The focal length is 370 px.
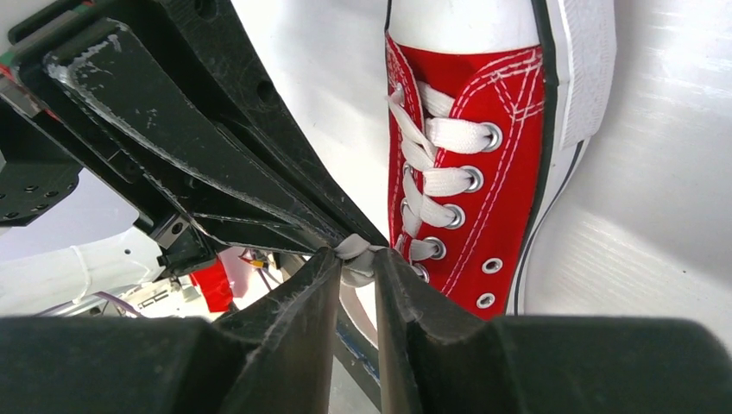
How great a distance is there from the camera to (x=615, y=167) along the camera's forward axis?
0.135 metres

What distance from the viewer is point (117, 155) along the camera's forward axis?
0.132 metres

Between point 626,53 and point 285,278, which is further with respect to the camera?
point 285,278

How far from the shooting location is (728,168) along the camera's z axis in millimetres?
110

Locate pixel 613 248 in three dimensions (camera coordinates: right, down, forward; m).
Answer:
(0.100, 0.017, 0.147)

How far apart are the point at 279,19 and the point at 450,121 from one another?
21.5 cm

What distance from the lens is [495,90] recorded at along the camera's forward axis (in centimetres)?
11.5

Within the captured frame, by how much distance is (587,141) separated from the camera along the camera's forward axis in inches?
5.11

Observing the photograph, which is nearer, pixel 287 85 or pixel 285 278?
pixel 287 85

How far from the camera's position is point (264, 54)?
32.7cm

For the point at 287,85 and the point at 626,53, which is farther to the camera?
the point at 287,85

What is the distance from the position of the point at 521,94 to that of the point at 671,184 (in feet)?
0.204

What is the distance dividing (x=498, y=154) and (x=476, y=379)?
0.104 meters

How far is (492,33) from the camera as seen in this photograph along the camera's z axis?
0.358ft

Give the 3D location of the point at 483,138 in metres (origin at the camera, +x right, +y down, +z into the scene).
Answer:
(0.040, -0.022, 0.123)

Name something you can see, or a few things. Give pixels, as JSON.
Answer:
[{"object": "bunched white lace", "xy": [356, 257]}]

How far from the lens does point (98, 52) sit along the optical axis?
0.315 ft

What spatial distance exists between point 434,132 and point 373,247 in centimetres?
5.0
